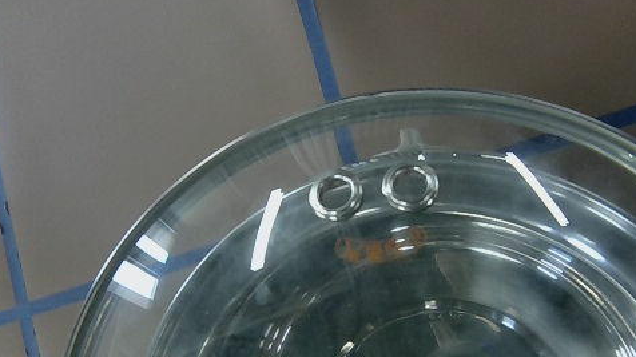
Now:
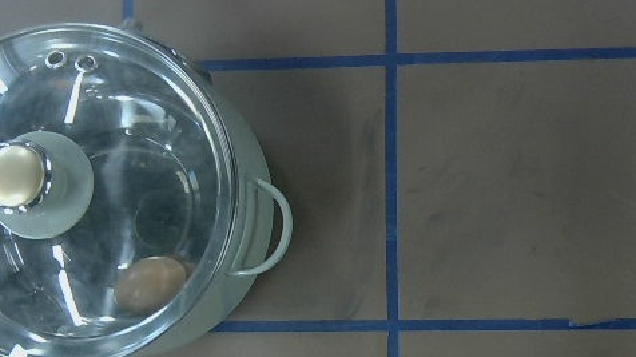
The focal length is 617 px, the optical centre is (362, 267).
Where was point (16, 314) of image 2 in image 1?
out of view
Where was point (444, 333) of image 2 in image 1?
out of view
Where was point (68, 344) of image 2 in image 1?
out of view
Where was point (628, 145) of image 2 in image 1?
out of view
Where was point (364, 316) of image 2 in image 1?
out of view
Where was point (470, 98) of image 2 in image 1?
out of view
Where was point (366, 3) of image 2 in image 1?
out of view
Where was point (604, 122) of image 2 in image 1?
out of view
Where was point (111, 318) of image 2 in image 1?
out of view
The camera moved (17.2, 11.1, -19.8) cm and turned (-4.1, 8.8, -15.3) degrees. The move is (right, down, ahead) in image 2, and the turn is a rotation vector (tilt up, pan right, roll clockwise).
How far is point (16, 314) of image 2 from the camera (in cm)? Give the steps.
Same point in image 1: out of view, so can't triangulate
Depth by eye ≈ 45.0 cm
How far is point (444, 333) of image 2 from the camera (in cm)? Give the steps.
Same point in image 1: out of view, so can't triangulate
Depth by eye ≈ 54.3 cm
